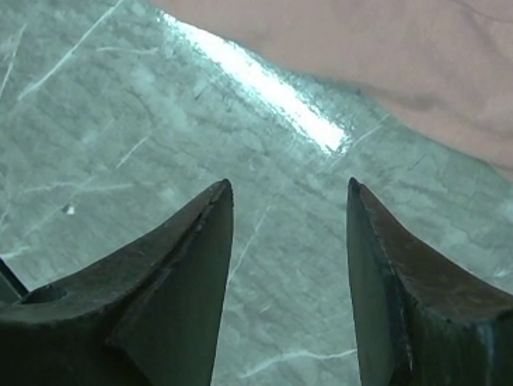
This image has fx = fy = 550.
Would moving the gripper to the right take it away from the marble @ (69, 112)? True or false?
true
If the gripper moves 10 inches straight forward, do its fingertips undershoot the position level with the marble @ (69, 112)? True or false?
false
